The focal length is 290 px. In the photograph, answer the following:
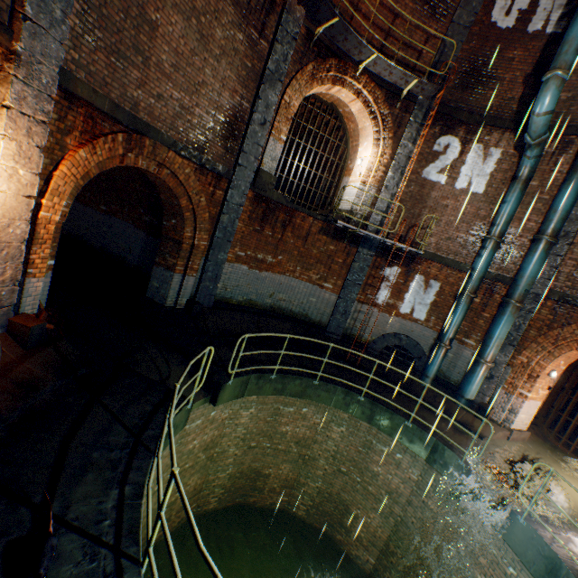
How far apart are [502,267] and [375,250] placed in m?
4.28

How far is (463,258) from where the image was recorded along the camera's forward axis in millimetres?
10586

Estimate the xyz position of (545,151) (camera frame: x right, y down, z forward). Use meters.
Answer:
(8.42, -4.53, 9.51)

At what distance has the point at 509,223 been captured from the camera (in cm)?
993

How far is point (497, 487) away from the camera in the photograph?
7.20 metres

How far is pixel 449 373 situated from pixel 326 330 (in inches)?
187

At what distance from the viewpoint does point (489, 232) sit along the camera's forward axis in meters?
9.91

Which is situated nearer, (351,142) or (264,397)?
(264,397)

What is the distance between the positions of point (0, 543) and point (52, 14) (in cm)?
640

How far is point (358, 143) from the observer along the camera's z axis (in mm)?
12617

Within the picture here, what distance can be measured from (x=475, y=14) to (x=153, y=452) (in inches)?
584

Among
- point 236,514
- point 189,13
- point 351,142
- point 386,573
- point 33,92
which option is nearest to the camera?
point 33,92

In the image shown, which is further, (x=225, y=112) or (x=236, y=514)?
(x=236, y=514)

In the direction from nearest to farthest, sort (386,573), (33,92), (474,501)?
(33,92), (474,501), (386,573)

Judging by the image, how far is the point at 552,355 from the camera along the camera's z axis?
29.0 ft

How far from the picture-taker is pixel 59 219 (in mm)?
5344

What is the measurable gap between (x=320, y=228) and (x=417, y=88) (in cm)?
568

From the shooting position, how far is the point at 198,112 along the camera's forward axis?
292 inches

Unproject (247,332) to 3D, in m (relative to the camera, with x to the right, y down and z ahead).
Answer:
(-1.44, 1.51, 9.94)

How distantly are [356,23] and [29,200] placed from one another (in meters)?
10.7

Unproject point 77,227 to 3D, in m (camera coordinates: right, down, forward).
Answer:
(-8.46, -2.47, 11.54)

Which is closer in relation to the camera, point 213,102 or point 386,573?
point 213,102

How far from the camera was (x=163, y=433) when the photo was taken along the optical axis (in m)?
3.82
